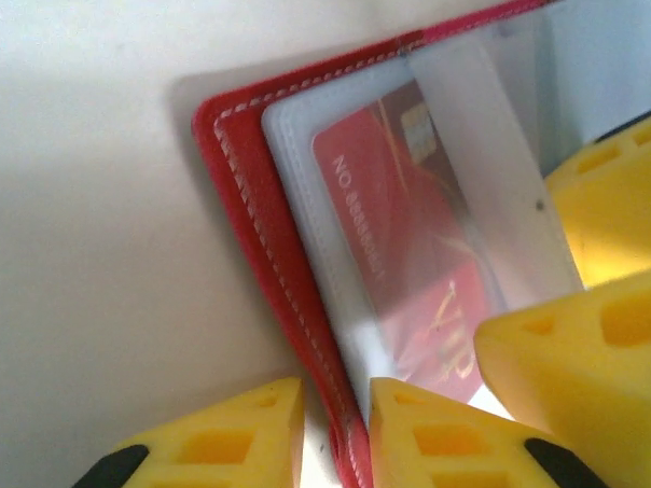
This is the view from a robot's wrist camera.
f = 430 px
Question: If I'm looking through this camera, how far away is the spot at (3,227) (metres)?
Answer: Depth: 0.06m.

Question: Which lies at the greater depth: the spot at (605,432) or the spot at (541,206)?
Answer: The spot at (541,206), it's more distant.

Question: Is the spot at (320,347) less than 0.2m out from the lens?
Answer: yes

